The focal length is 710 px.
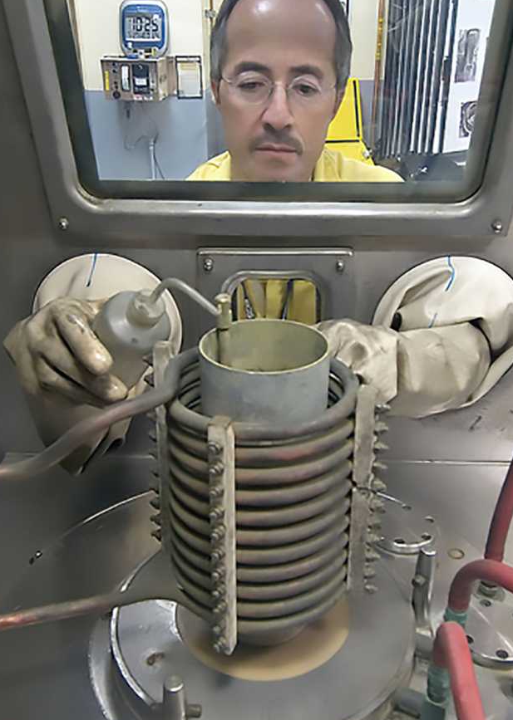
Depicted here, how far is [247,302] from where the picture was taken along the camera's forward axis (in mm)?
1240

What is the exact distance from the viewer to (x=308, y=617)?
2.36 feet

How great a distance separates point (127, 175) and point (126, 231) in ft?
0.28

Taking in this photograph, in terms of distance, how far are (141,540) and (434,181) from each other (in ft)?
2.29

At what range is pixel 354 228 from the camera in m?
1.11

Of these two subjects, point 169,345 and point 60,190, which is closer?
point 169,345

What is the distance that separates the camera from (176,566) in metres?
0.75

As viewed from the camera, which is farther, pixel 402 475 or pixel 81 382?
pixel 402 475

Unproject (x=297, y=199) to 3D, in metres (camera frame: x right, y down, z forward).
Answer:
(0.06, -0.25, 1.11)

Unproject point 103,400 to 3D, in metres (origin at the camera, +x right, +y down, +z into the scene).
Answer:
(-0.19, 0.05, 0.91)

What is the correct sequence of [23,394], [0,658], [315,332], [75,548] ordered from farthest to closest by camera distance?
[23,394] > [75,548] > [0,658] > [315,332]

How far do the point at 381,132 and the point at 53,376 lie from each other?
2.02ft

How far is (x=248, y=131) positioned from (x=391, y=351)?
0.41 m

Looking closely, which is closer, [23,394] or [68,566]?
[68,566]

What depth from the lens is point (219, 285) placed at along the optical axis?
117cm

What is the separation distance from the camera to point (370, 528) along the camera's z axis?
75cm

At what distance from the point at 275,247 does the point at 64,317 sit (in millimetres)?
395

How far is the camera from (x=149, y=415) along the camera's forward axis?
0.75 meters

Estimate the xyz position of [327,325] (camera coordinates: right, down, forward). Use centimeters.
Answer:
(10, -5, 98)

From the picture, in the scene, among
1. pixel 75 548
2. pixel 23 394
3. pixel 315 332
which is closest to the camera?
pixel 315 332

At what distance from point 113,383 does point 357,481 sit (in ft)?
1.12

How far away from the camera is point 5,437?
1317mm

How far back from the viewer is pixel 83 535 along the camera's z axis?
1.07 metres
